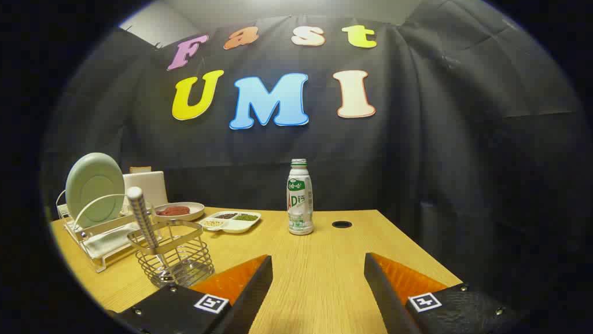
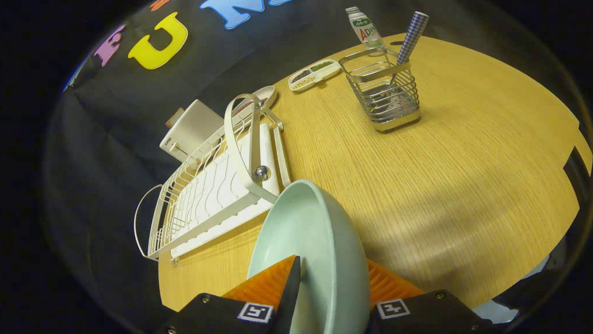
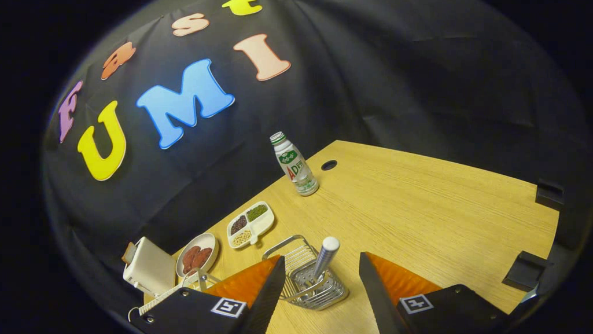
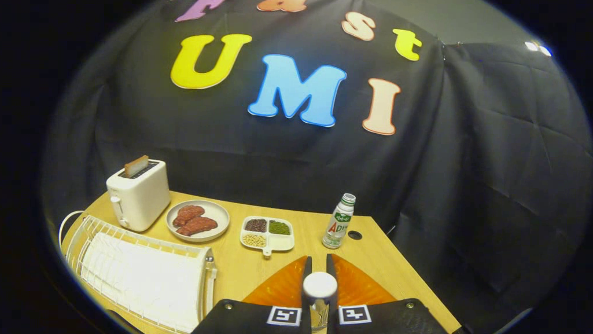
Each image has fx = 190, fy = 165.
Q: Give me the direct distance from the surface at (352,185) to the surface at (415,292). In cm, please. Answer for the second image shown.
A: 15.5 centimeters
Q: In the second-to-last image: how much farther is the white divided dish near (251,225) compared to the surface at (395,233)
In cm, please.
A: 22.5 centimeters
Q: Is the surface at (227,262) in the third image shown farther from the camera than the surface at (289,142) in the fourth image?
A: no
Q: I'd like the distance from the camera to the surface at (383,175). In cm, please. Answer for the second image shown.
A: 19.2 centimeters
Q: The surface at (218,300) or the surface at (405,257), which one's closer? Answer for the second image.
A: the surface at (218,300)
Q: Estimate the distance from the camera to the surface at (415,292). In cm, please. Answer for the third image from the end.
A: 6.0 centimeters
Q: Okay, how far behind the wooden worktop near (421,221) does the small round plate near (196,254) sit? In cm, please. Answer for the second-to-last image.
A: 22.6 centimeters
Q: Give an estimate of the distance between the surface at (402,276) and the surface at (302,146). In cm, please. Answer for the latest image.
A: 64.4 centimeters
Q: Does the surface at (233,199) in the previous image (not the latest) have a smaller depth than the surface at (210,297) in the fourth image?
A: no
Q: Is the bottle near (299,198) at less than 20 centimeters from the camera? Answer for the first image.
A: no
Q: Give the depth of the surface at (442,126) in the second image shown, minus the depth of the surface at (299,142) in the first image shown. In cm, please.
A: -59.9 centimeters
